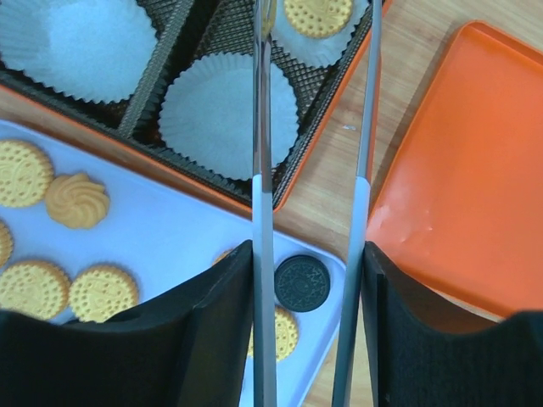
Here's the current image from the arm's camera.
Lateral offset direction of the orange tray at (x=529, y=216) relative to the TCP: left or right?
Right.

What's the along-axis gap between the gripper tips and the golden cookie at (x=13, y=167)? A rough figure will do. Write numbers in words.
Ninety-eight millimetres.

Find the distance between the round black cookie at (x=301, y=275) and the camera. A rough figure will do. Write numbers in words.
Two hundred eighty-seven millimetres.

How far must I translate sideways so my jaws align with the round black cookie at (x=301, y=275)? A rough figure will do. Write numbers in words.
Left: twelve millimetres.

